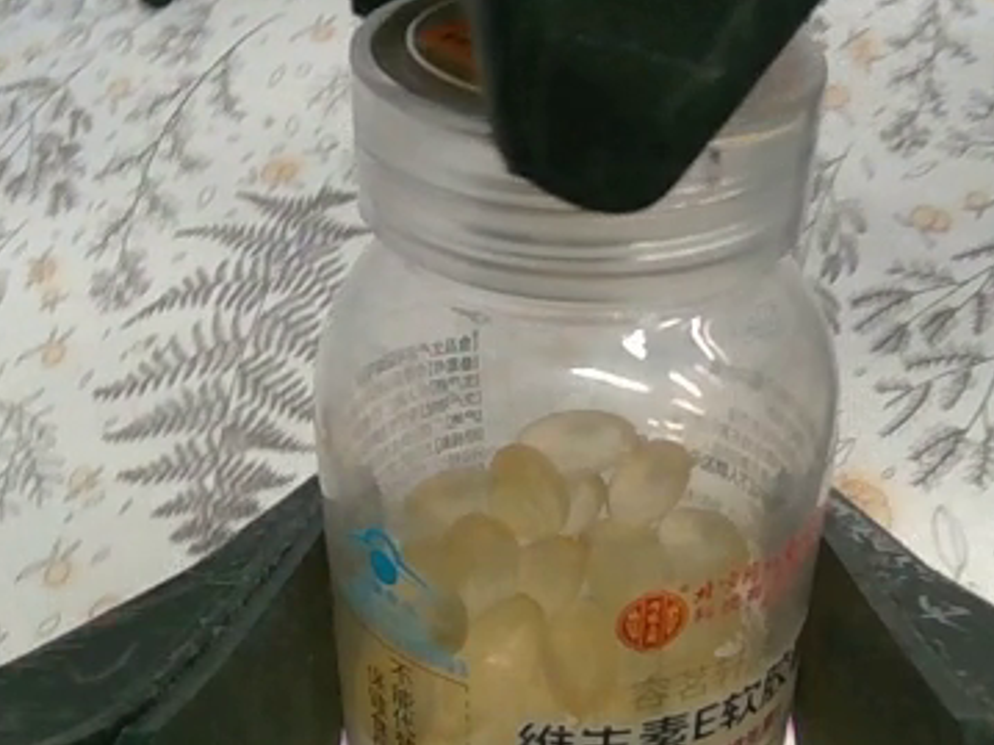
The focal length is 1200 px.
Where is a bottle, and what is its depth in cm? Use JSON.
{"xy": [577, 361], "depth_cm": 9.4}
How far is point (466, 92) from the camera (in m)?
0.092
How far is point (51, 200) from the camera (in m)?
0.473
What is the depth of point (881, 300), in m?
0.404
